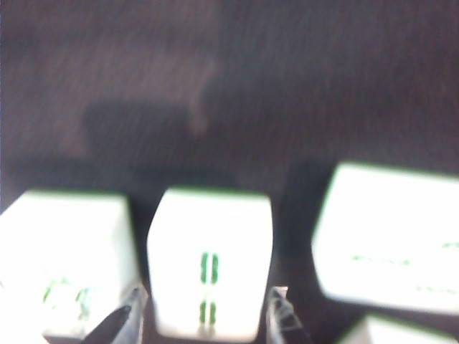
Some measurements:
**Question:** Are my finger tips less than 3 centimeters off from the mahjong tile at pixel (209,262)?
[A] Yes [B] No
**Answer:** A

